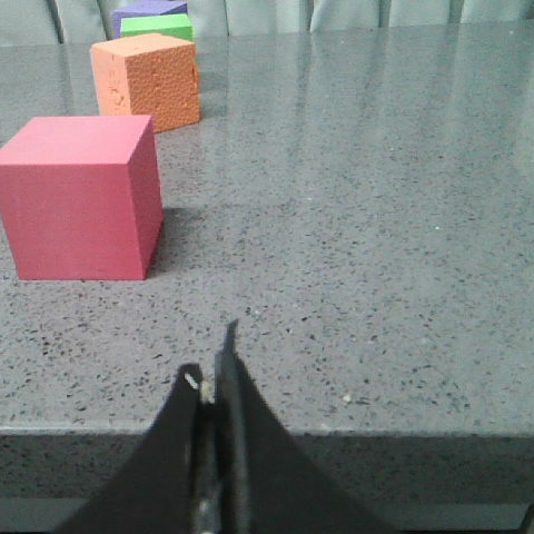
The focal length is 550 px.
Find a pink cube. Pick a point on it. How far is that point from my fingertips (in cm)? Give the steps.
Where the fingertips would meet: at (216, 404), depth: about 11.7 cm
Pink cube: at (76, 178), depth: about 23.3 cm
Ahead = object depth - fingertip depth = 23.3 - 11.7 = 11.6 cm
Right of the fingertips: about -5.6 cm
Down from the fingertips: about -6.4 cm
Total distance = sqrt(ahead^2 + right^2 + down^2) = sqrt(11.6^2 + (-5.6)^2 + (-6.4)^2) = 14.4 cm
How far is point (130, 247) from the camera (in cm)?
24.9
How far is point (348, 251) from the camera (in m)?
0.269
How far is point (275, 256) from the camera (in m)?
0.270
